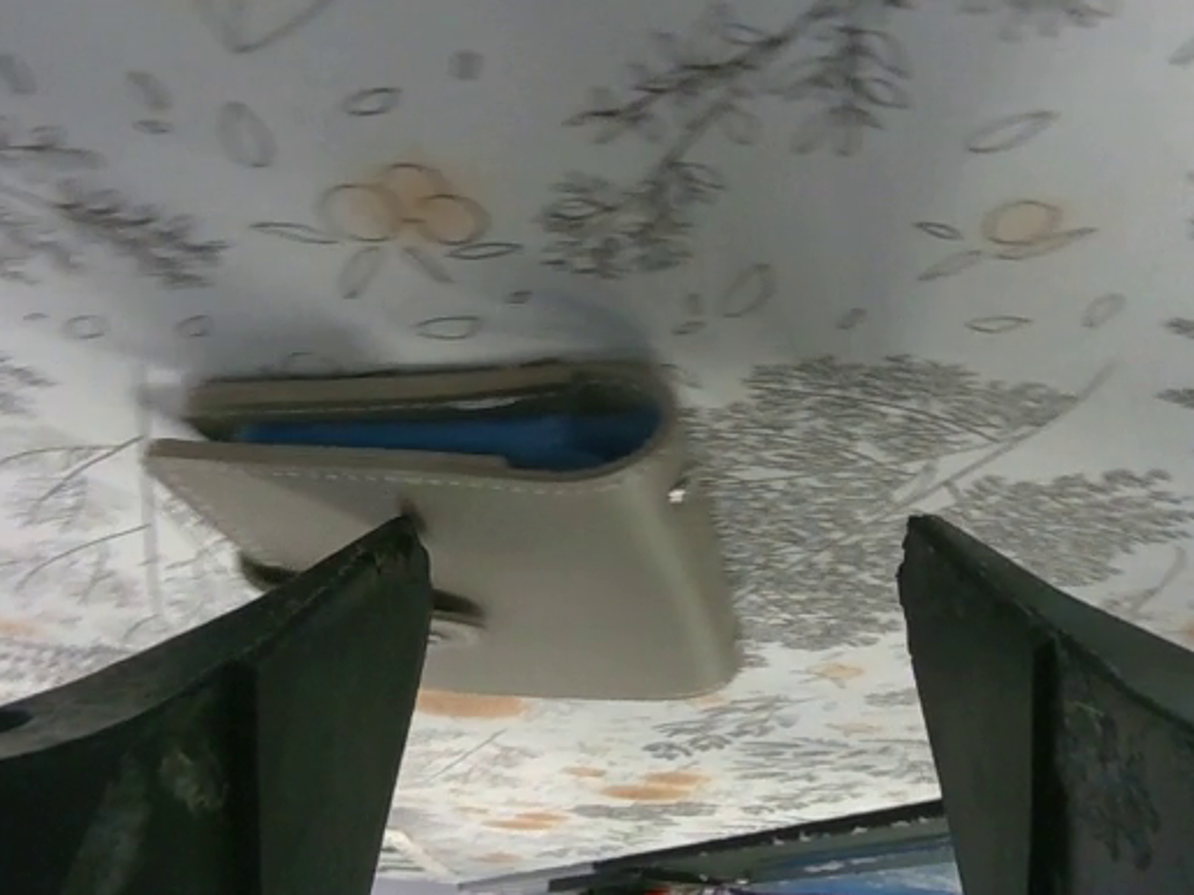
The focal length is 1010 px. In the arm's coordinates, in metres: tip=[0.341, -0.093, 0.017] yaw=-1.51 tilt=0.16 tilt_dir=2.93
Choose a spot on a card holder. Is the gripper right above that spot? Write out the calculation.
Card holder: at (529, 457)
Where the gripper would land: (667, 528)
Offset right in the picture ≈ -0.020 m
Offset up in the picture ≈ 0.013 m
Picture right, in the arm's axes = (cos(yaw), sin(yaw)) = (cos(-1.51), sin(-1.51)) = (0.061, -0.998)
Picture up, in the arm's axes = (-sin(yaw), cos(yaw)) = (0.998, 0.061)
Move = offset right * picture right + offset up * picture up = -0.020 * (0.061, -0.998) + 0.013 * (0.998, 0.061) = (0.012, 0.021) m
Target = tip + move = (0.341, -0.093) + (0.012, 0.021) = (0.353, -0.072) m
Length of the move = sqrt(0.012^2 + 0.021^2) = 0.024 m
Lined up (within 0.02 m)? 0.024 >= 0.02, so no
